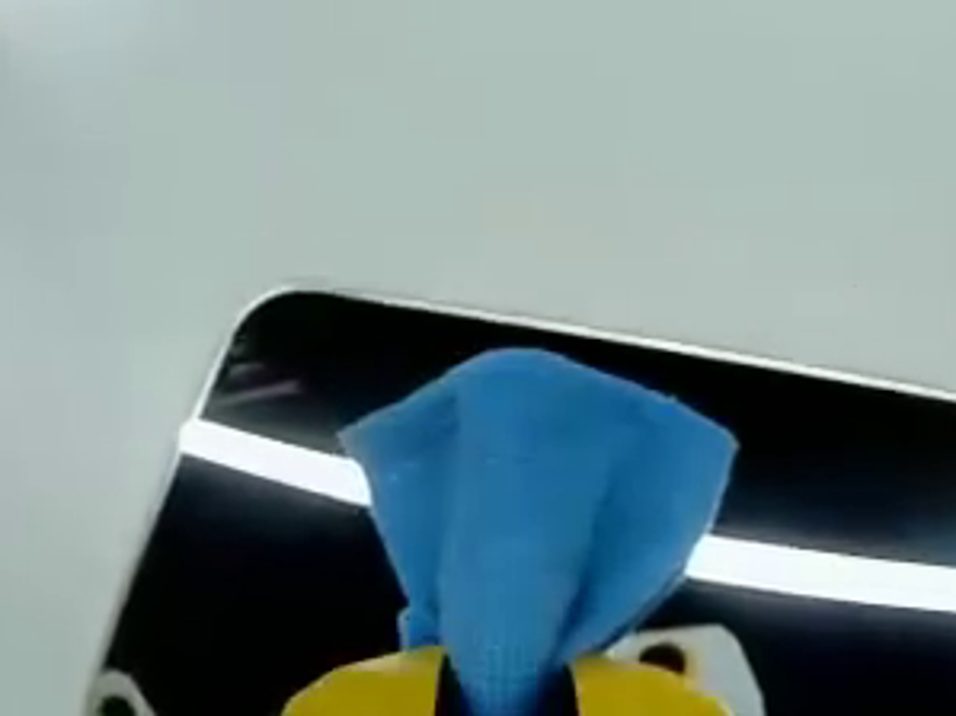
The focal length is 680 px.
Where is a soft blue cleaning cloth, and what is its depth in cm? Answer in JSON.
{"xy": [545, 490], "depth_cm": 10.8}
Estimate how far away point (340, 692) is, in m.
0.086
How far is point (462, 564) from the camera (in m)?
0.104
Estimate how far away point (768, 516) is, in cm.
13.0
